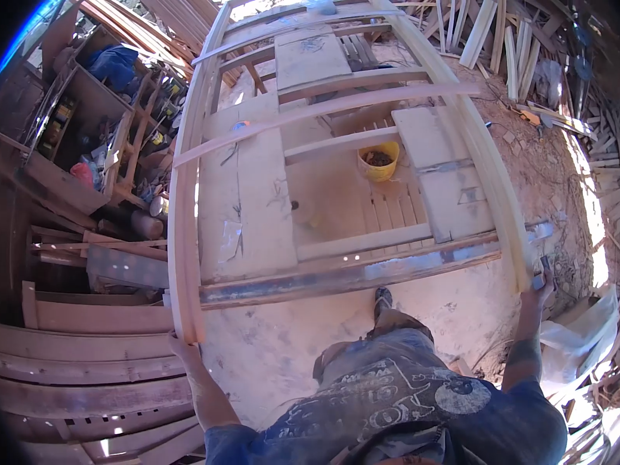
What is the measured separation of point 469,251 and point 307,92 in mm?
806

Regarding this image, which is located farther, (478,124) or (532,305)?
(478,124)

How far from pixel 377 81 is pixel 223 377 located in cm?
204.8

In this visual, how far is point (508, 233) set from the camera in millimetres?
461

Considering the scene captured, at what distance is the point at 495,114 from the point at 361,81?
1.452 metres

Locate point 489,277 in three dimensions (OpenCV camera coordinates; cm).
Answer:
(113.1, 27.7, 117.4)

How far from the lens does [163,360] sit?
1.314 meters

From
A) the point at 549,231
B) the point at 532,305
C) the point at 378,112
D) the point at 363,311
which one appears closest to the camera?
the point at 532,305

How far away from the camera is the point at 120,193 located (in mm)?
1373

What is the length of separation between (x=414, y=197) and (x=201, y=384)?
1037 mm

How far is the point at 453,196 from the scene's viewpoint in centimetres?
58.0

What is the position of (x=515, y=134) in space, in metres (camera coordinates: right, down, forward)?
(1.659, -0.831, 1.267)

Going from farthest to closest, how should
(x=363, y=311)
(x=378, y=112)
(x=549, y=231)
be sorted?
(x=363, y=311)
(x=378, y=112)
(x=549, y=231)

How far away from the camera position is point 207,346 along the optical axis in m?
1.507

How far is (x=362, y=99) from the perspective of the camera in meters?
0.602

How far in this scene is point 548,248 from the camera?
3.570 feet

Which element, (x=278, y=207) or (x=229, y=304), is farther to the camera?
(x=278, y=207)

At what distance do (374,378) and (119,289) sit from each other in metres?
1.848

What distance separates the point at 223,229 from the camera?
73.9 cm

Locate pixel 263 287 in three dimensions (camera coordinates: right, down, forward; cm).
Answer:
(-12.7, 14.7, 62.5)

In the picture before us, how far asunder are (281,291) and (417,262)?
1.190ft

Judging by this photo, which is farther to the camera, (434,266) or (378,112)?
(378,112)

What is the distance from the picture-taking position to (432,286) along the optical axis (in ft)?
4.126
